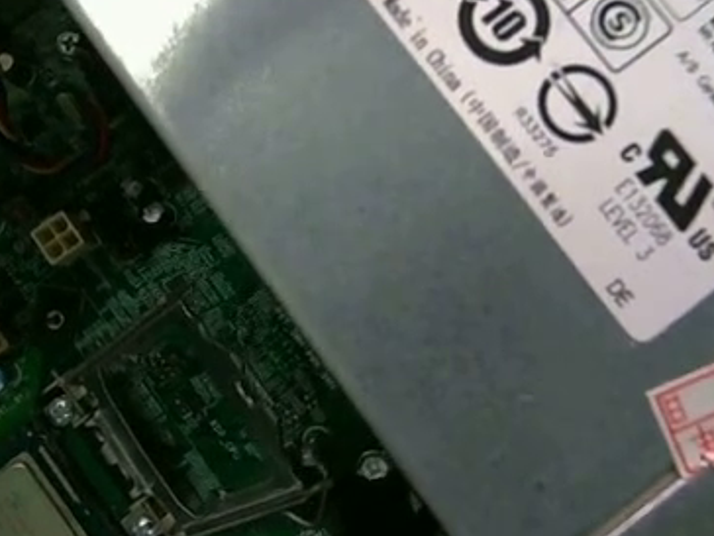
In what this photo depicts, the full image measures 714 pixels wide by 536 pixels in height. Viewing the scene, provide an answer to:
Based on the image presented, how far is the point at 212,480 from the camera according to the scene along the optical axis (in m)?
0.198

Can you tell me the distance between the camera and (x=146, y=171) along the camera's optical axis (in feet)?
0.646

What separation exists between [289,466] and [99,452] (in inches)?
1.88

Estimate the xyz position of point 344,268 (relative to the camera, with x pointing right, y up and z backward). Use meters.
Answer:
(-0.001, 0.000, -0.057)

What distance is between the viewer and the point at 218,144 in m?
0.057

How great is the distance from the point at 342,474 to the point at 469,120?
15.5 cm

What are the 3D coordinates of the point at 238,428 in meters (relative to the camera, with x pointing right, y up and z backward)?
(-0.030, -0.040, -0.198)

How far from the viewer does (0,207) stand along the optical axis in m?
0.194

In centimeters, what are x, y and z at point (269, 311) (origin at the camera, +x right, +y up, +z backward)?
(-2.2, -1.1, -19.9)

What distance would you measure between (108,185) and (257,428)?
0.073 metres

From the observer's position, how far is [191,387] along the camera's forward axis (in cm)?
19.7

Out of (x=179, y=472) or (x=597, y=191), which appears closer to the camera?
(x=597, y=191)

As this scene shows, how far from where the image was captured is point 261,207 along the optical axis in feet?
0.186

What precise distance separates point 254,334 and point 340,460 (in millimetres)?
38

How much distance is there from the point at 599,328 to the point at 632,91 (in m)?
0.018

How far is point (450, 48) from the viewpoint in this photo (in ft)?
0.188

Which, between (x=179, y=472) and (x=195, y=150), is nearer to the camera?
(x=195, y=150)

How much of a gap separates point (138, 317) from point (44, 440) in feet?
0.124

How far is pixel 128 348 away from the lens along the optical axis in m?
0.197

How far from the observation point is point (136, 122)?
0.197 metres

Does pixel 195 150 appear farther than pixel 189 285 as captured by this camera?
No
